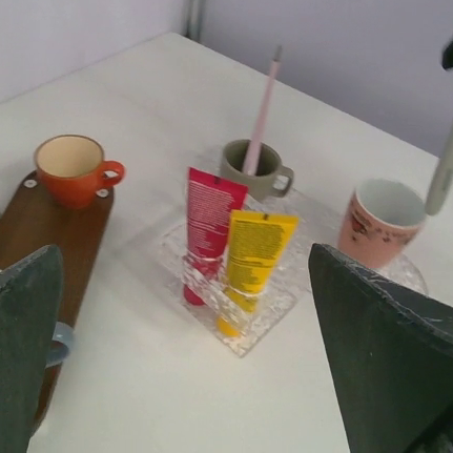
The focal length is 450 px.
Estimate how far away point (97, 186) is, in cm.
43.4
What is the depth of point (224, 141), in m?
0.61
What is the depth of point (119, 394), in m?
0.36
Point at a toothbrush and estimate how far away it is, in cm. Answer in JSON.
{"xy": [252, 156], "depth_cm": 50.7}
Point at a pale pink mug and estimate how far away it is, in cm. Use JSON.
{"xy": [394, 206], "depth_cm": 44.1}
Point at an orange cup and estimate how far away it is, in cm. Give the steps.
Location: (73, 164)
Endpoints: (48, 189), (101, 146)
Size in the image = sqrt((101 - 48)^2 + (189 - 146)^2) = 68 px
Physical size ≈ 6.6 cm
Distance = focal length * physical size / size in the image = 450 * 6.6 / 68 = 43.7 cm
